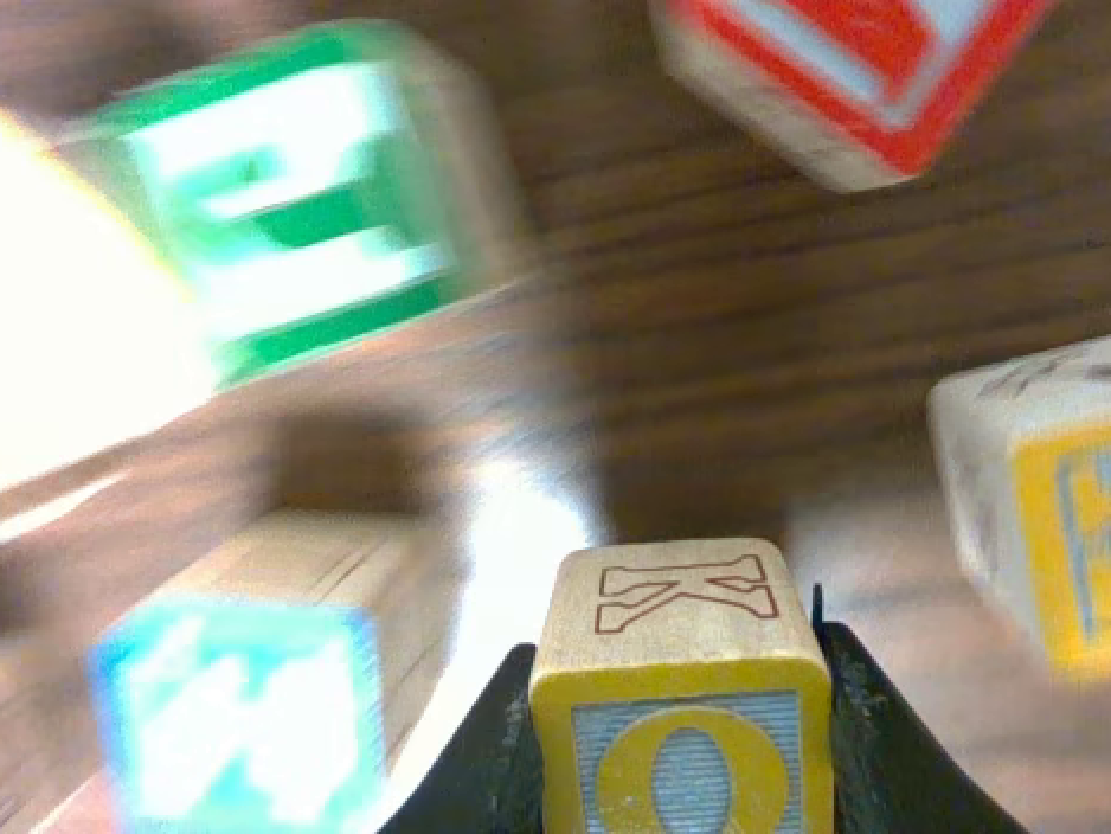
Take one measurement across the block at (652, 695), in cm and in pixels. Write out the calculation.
True span: about 3.0 cm
Edge pixels: (531, 697), (830, 694)
Span in the image = sqrt((830 - 531)^2 + (697 - 694)^2) = 299 px
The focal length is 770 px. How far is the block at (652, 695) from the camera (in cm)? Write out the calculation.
Distance = focal length * true span / span in the image = 770 * 3.0 / 299 = 7.7 cm
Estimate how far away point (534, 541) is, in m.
0.124
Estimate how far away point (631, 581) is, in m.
0.095
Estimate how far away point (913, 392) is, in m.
0.115
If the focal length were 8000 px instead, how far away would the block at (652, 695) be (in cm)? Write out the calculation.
Distance = focal length * true span / span in the image = 8000 * 3.0 / 299 = 80.3 cm
